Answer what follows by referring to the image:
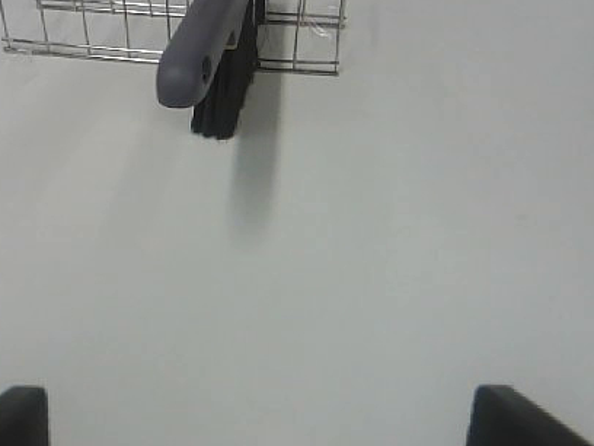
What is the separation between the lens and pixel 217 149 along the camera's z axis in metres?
0.56

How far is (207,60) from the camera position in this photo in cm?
42.1

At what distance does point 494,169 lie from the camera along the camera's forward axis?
558 mm

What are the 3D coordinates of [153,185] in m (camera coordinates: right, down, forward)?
(-0.105, -0.027, 0.530)

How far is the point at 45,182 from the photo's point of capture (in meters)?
0.53

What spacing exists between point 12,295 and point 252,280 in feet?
0.50

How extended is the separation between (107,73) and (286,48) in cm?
16.2

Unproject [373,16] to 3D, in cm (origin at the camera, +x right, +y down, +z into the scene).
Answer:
(7.3, -19.8, 71.4)

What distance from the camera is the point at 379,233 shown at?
50.4 centimetres

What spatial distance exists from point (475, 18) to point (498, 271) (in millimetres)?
327

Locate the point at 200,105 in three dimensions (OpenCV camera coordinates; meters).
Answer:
(-0.077, -0.093, 0.576)

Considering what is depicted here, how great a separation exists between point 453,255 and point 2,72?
1.342ft

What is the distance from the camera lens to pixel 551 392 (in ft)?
1.38

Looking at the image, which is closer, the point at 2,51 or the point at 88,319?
the point at 88,319

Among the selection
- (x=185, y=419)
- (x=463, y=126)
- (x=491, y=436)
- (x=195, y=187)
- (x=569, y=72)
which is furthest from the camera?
(x=569, y=72)

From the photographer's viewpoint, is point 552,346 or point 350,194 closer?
point 552,346

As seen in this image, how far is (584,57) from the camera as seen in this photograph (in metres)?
0.67

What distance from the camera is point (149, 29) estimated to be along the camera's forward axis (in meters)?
0.68

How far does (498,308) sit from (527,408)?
366mm

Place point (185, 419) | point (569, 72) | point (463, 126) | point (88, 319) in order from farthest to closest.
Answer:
point (569, 72) > point (463, 126) > point (88, 319) > point (185, 419)

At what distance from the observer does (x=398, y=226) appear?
0.51 m

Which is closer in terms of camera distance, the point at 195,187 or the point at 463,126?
the point at 195,187

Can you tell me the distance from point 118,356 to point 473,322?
21.7cm
